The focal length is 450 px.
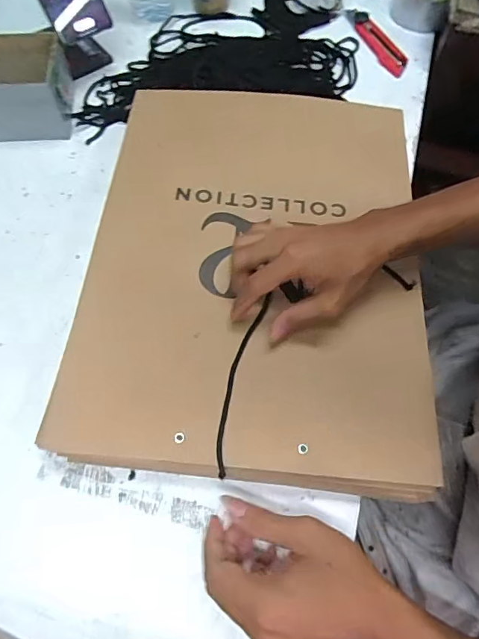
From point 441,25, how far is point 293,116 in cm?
36.3

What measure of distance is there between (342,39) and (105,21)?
35.2cm

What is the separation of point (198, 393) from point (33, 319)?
20.9cm

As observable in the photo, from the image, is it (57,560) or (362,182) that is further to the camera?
(362,182)

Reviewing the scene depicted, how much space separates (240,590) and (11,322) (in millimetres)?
347

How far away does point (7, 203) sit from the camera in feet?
1.755

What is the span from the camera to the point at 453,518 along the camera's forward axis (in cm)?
41.7

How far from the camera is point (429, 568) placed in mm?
430

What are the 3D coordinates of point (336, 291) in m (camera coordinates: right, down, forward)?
(0.081, -0.025, 0.379)

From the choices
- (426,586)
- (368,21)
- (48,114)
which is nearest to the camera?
(426,586)

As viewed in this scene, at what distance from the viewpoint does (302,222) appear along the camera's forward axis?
0.480 metres

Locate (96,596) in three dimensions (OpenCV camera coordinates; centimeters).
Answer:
(-11.8, 22.7, 37.9)

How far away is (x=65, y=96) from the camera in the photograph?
1.811 ft

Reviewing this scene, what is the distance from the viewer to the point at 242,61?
0.633 m

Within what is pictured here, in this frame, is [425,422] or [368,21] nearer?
[425,422]

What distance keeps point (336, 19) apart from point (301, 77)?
0.152m

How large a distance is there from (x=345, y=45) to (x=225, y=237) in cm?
42.7

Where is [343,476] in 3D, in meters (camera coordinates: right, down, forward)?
(0.085, 0.128, 0.376)

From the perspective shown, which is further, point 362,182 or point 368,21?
point 368,21

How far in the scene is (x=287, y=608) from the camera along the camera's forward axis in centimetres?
28.9

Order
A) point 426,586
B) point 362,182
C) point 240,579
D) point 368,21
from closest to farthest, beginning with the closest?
point 240,579 < point 426,586 < point 362,182 < point 368,21

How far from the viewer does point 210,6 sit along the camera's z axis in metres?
0.687

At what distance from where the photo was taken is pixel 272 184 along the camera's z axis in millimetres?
629
